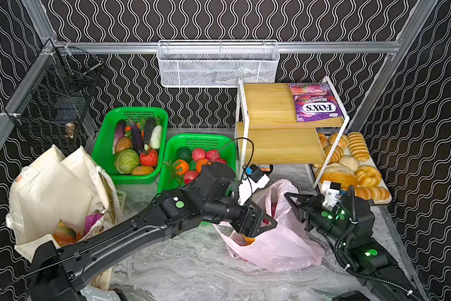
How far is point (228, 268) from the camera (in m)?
0.858
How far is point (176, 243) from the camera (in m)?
0.905
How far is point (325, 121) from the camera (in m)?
0.792
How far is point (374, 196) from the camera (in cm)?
98.9
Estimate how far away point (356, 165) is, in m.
1.063
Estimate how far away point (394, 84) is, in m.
1.000
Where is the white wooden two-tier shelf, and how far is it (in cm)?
(277, 123), 78.7 cm
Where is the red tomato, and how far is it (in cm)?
(149, 157), 104.8 cm
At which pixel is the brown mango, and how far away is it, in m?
(137, 170), 1.009 m
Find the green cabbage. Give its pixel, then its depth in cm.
(126, 160), 100.8 cm
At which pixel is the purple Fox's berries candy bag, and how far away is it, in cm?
(313, 101), 80.2 cm
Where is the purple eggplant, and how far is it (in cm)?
(137, 139), 113.7 cm
